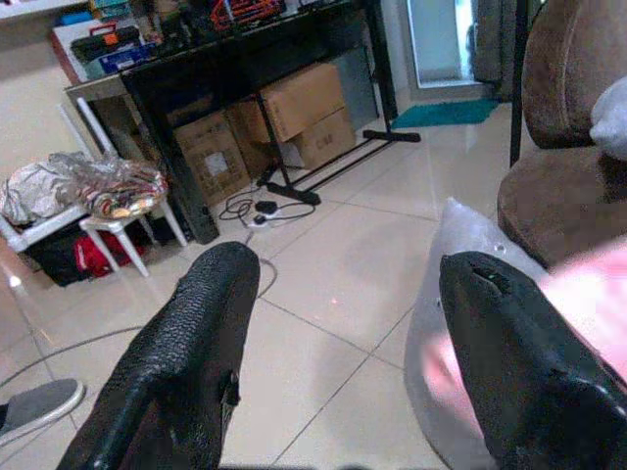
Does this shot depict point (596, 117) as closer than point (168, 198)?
Yes

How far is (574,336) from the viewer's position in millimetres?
63

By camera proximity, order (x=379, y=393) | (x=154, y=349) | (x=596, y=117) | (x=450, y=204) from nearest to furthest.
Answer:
(x=154, y=349)
(x=596, y=117)
(x=450, y=204)
(x=379, y=393)

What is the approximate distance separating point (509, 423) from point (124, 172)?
1.52 metres

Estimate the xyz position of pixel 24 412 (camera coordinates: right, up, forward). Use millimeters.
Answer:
(-758, -451, 1012)

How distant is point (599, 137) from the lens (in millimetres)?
471

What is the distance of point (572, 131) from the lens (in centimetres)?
69.0

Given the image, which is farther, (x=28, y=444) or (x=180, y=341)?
(x=28, y=444)

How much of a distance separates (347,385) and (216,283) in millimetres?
875

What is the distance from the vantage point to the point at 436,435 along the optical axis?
0.68 m

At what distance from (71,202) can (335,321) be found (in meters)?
1.23

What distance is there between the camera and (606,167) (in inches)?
22.28

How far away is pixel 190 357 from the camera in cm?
6.1

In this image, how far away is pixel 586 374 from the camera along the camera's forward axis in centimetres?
5.8

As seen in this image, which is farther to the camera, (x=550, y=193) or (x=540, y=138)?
(x=540, y=138)

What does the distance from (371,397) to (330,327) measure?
0.765 feet

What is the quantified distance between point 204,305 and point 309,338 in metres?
0.99

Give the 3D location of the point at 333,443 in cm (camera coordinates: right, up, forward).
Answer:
(2.7, -41.1, 79.0)

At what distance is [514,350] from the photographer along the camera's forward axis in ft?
0.22

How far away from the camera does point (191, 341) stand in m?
0.06

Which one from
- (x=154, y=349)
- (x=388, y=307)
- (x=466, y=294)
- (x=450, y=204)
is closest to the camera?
(x=154, y=349)

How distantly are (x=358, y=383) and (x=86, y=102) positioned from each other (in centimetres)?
154.9

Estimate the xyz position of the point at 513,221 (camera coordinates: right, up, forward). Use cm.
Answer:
(29.7, 2.2, 61.0)
